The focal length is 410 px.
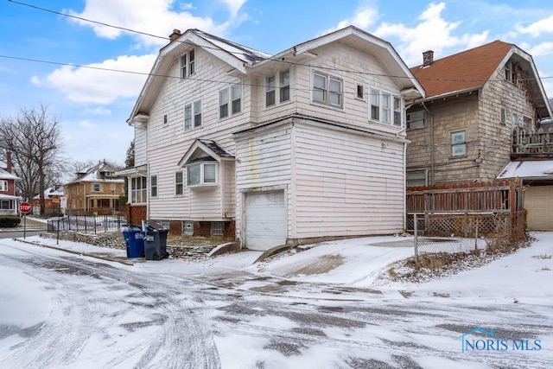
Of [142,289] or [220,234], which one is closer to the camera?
[142,289]

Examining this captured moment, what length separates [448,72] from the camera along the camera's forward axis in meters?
22.8

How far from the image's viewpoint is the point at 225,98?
55.7ft

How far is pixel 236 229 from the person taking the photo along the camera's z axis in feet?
51.4

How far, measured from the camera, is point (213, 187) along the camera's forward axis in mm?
16688

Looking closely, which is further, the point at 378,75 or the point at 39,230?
the point at 39,230

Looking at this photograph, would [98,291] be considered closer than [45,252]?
Yes

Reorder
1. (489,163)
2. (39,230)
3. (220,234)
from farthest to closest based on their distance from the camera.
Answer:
(39,230) > (489,163) > (220,234)

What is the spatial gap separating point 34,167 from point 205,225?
57.9 metres

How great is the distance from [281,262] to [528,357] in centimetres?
794

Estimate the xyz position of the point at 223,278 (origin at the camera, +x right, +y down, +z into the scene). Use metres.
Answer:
(-1.40, 2.48, 10.80)

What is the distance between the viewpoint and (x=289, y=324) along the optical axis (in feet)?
20.5

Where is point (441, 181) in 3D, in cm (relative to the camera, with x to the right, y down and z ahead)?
(858, -14, 2141)

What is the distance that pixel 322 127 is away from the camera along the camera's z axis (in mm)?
14273

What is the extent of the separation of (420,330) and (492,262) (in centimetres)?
627

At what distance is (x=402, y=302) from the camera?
7766 mm

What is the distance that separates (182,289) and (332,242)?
6125 mm

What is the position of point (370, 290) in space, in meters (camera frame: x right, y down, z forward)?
(2.01, 2.27, 8.79)

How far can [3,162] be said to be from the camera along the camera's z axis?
57188mm

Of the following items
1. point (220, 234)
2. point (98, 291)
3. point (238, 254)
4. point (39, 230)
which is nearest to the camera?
point (98, 291)

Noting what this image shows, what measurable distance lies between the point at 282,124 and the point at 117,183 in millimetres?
59823

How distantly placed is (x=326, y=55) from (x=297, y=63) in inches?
68.0

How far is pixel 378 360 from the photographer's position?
15.3 ft
